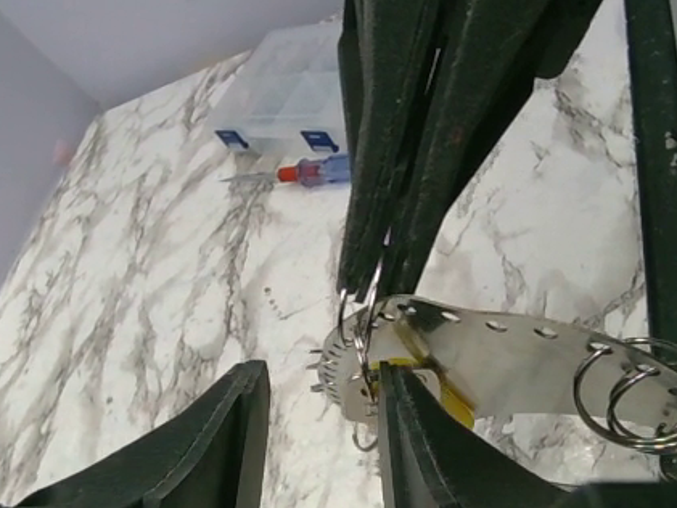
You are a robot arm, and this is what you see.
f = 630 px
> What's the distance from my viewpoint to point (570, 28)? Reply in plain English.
The distance from the camera to point (570, 28) is 15.5 cm.
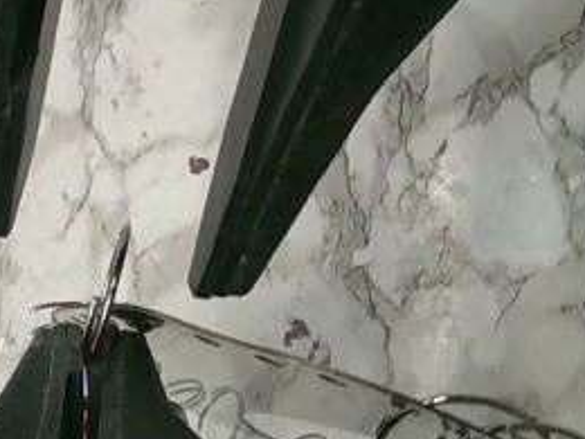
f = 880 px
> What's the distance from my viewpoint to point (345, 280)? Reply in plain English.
The distance from the camera to point (345, 280) is 30.2 cm.
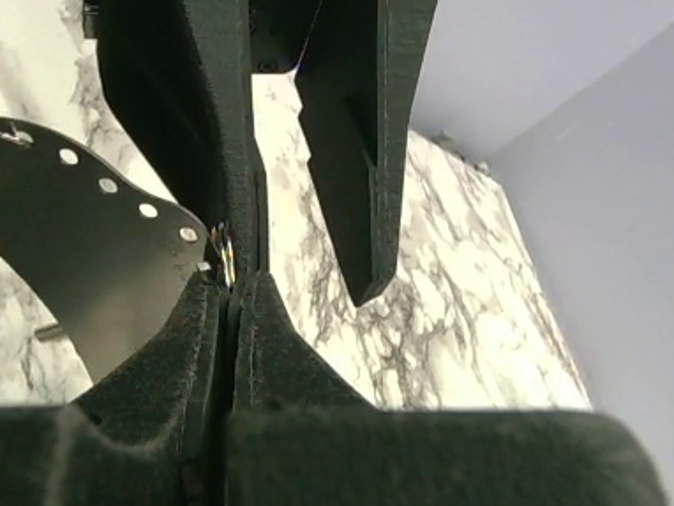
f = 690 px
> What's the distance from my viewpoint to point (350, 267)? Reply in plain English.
The distance from the camera to point (350, 267) is 17.5 cm.
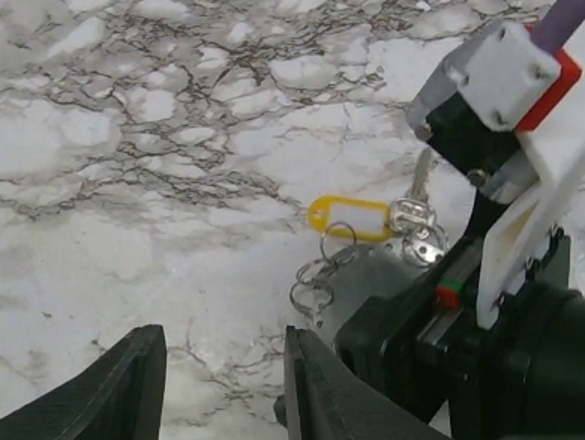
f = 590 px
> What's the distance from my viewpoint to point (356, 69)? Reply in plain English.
The distance from the camera to point (356, 69) is 36.0 cm.
